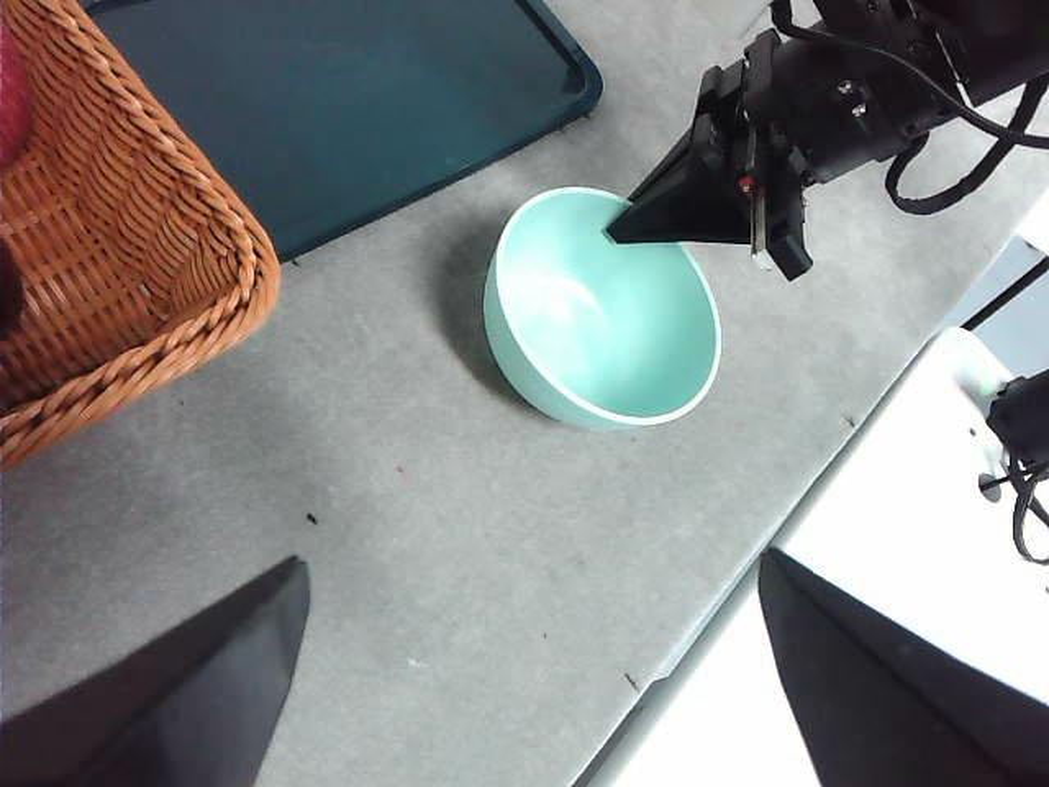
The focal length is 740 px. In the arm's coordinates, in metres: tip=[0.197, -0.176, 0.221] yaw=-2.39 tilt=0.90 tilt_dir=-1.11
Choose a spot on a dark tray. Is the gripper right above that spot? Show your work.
Dark tray: at (326, 115)
Where the gripper would land: (368, 701)
Offset right in the picture ≈ -0.052 m
Offset up in the picture ≈ 0.276 m
Picture right, in the arm's axes = (cos(yaw), sin(yaw)) = (cos(-2.39), sin(-2.39)) = (-0.731, -0.683)
Picture up, in the arm's axes = (-sin(yaw), cos(yaw)) = (0.683, -0.731)
Move = offset right * picture right + offset up * picture up = -0.052 * (-0.731, -0.683) + 0.276 * (0.683, -0.731) = (0.227, -0.166) m
Goal = tip + move = (0.197, -0.176) + (0.227, -0.166) = (0.424, -0.342) m
Length of the move = sqrt(0.227^2 + (-0.166)^2) = 0.281 m
Lined up (within 0.02 m)? 0.281 >= 0.02, so no
